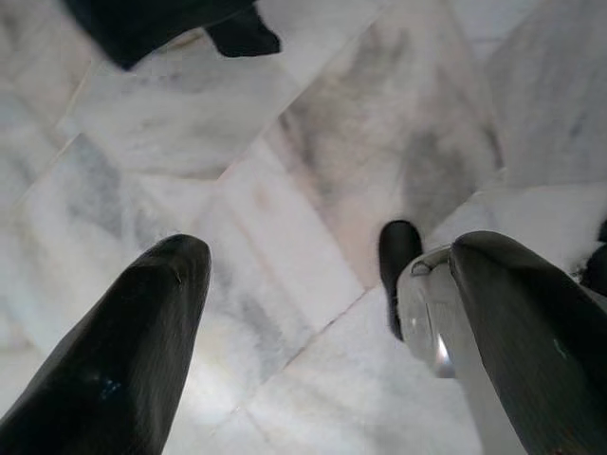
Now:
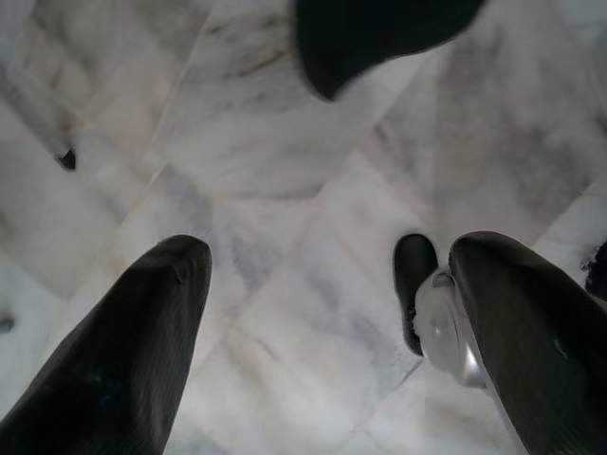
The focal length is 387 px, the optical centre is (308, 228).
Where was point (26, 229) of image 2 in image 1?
out of view
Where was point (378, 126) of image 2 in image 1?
[282, 116]
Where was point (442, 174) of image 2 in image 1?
[339, 169]
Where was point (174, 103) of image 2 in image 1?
[93, 73]
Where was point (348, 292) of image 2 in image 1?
[240, 274]
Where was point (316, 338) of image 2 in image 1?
[206, 317]
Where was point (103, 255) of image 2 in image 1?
[11, 216]
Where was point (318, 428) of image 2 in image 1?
[201, 405]
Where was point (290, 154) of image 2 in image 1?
[198, 135]
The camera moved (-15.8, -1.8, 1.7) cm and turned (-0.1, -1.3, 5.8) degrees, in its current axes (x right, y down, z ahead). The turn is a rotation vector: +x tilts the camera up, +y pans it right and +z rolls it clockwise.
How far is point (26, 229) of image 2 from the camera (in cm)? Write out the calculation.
Same point in image 1: out of view, so can't triangulate
Estimated depth ≈ 75.4 cm
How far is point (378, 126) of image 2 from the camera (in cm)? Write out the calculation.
Same point in image 1: (282, 116)
Lens distortion: small
Corrected for the turn = (282, 116) rotated by (0.1, 1.3, -5.8) degrees = (280, 118)
Parallax in x = 280 - 378 = -98 px
Pixels from centre = 280 - 308 = -28 px
Depth = (focal length * move right - pixels from centre * move ahead) / parallax = (387 * (-15.8) - (-28) * 1.7) / (-98) = (-6114.6 - (-47.6)) / (-98) = -6067 / (-98) = 61.9 cm
